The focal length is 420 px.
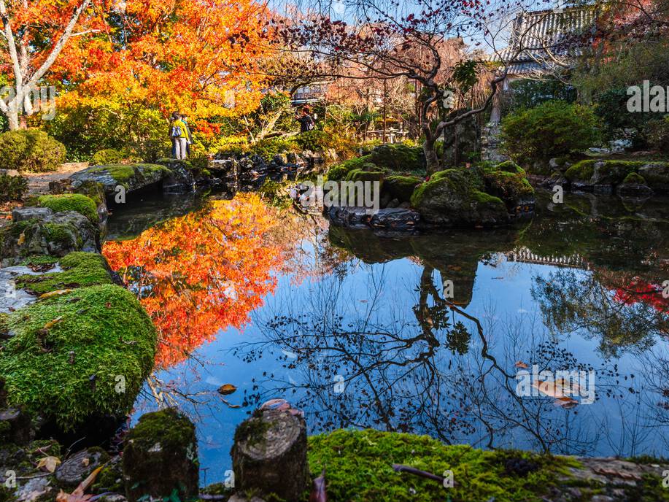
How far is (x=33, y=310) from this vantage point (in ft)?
10.5

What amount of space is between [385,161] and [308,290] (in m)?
9.03

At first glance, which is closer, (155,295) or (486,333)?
(486,333)

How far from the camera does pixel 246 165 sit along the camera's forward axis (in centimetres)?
1874

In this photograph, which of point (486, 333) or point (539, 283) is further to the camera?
point (539, 283)

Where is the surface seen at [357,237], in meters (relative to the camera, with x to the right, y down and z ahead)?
(0.46, -0.29, 8.35)

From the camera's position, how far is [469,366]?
3.54 metres

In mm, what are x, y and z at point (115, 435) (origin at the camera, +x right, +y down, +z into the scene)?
(-1339, 1123, 2626)

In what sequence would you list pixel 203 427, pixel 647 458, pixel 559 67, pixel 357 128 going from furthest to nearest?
pixel 357 128, pixel 559 67, pixel 203 427, pixel 647 458

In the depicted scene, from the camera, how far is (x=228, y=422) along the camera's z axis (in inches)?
115

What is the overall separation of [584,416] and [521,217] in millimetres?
7484

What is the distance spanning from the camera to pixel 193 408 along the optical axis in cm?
308

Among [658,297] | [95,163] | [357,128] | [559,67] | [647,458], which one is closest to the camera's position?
[647,458]

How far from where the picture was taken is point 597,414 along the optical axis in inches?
113

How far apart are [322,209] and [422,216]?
321cm

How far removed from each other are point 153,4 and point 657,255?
17.5 m

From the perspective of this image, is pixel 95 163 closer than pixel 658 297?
No

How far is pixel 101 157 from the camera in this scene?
46.8ft

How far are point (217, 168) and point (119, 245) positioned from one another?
33.0ft

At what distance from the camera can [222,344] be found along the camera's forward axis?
161 inches

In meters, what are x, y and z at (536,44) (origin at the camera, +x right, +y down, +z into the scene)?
(10.89, -11.18, 21.66)

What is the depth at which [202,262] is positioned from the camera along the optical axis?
666 cm

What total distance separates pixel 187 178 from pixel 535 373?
575 inches
